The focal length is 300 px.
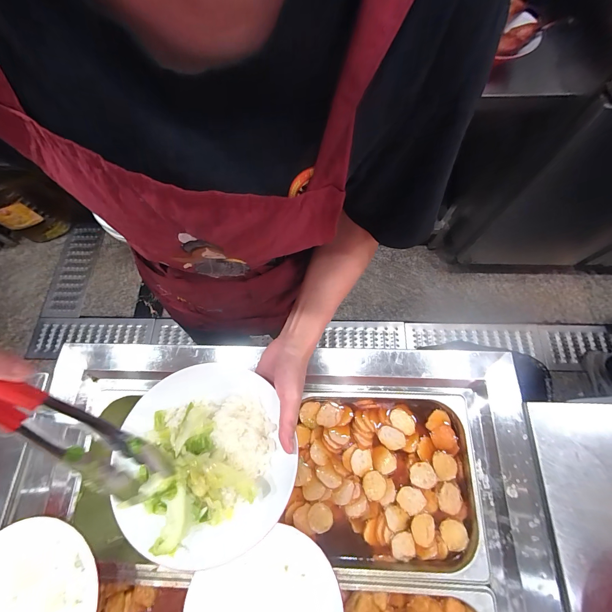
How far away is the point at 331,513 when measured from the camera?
47.2 centimetres

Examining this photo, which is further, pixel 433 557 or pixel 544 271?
pixel 544 271

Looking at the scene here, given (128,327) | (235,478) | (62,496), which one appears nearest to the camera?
(235,478)

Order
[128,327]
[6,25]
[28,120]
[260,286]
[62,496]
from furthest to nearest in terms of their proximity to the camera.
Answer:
1. [128,327]
2. [62,496]
3. [260,286]
4. [28,120]
5. [6,25]

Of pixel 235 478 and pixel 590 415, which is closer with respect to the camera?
pixel 235 478

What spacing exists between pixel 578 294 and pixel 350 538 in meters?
1.56

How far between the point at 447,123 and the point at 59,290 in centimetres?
184.9

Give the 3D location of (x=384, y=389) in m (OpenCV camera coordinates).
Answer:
(0.139, 0.148, 0.525)

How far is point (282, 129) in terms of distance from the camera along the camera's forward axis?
181mm

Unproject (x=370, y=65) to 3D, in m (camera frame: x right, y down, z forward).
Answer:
(0.034, -0.125, 0.155)

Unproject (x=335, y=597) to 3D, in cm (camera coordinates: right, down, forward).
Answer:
(3.7, 37.0, 37.6)

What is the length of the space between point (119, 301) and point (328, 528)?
1.42m

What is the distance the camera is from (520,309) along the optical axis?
4.449ft

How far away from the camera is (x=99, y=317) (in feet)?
4.71

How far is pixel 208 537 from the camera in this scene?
1.011 feet

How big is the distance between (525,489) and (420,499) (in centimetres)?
15.4

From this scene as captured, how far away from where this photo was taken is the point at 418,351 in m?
0.53

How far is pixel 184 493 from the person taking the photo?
11.77 inches

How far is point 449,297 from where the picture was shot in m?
1.38

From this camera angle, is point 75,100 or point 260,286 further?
point 260,286

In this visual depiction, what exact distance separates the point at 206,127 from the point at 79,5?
0.223 feet

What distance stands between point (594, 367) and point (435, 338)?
2.087 feet

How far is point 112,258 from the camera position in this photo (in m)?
1.53
